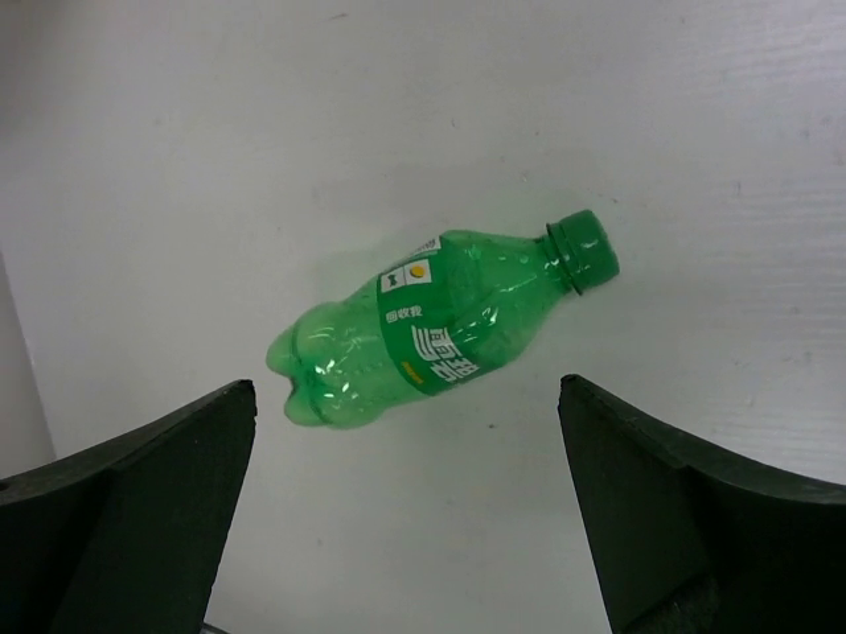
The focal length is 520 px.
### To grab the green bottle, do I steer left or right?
Right.

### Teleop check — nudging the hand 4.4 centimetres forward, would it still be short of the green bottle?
Yep.

